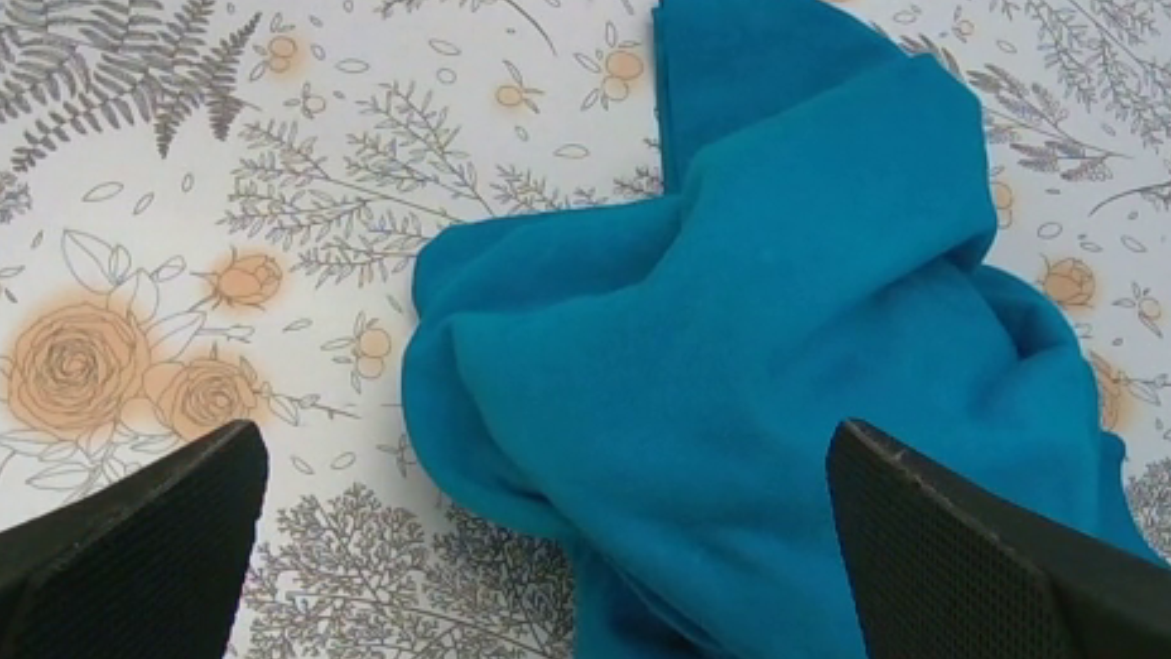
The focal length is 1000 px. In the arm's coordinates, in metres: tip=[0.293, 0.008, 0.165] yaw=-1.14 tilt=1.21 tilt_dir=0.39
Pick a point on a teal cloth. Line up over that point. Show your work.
Teal cloth: pixel (634, 379)
Where the gripper would land: (508, 527)
Offset right in the picture ≈ 0.024 m
Offset up in the picture ≈ 0.025 m
Picture right, in the arm's axes = (cos(yaw), sin(yaw)) = (cos(-1.14), sin(-1.14)) = (0.418, -0.909)
Picture up, in the arm's axes = (-sin(yaw), cos(yaw)) = (0.909, 0.418)
Move = offset right × picture right + offset up × picture up = 0.024 × (0.418, -0.909) + 0.025 × (0.909, 0.418) = (0.033, -0.011) m
New position = tip + move = (0.293, 0.008) + (0.033, -0.011) = (0.326, -0.003) m
Length of the move = √(0.033² + (-0.011)²) = 0.035 m
Lined up before the move (within 0.02 m)? 0.035 ≥ 0.02, so no
